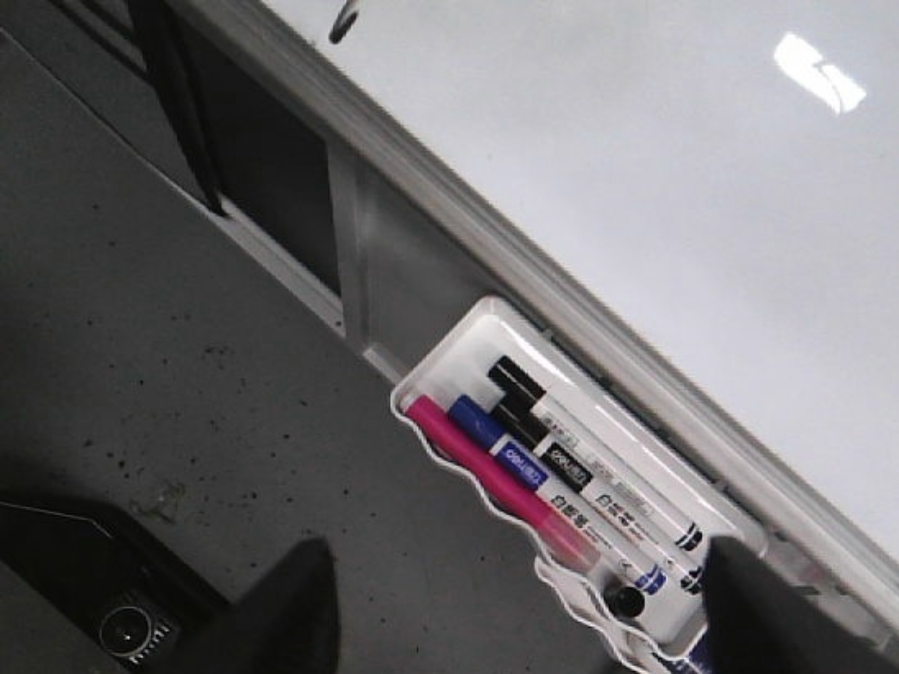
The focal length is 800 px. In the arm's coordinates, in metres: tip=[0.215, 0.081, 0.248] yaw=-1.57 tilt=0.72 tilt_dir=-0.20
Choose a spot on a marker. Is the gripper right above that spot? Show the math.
Marker: at (566, 545)
Going straight down, the gripper lands at: (402, 661)
Gap right in the image ≈ 0.069 m
Gap up in the image ≈ 0.047 m
Image right, in the arm's axes = (cos(yaw), sin(yaw)) = (cos(-1.57), sin(-1.57)) = (0.001, -1.000)
Image up, in the arm's axes = (-sin(yaw), cos(yaw)) = (1.000, 0.001)
Move = gap right × image right + gap up × image up = 0.069 × (0.001, -1.000) + 0.047 × (1.000, 0.001) = (0.047, -0.069) m
New position = tip + move = (0.215, 0.081) + (0.047, -0.069) = (0.262, 0.012) m
Distance to move = √(0.047² + (-0.069)²) = 0.083 m
Lined up (within 0.02 m)? 0.083 ≥ 0.02, so no
